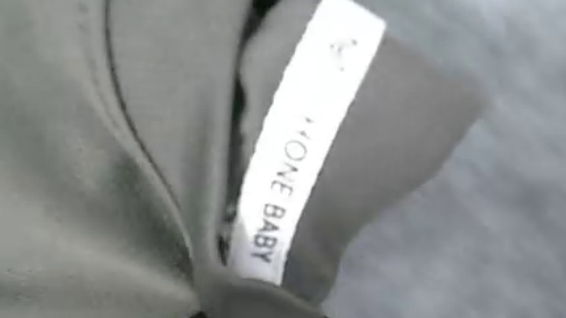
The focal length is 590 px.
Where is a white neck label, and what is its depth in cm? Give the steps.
Location: (288, 134)
Opposite edges: (241, 275), (355, 2)
Apparent size = sqrt((355 - 241)^2 + (275 - 2)^2) = 296 px
Real size ≈ 5.4 cm
Distance from the camera = focal length * real size / apparent size = 590 * 5.4 / 296 = 10.8 cm
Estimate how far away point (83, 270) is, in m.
0.114
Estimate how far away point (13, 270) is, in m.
0.113
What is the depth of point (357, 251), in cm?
12.2
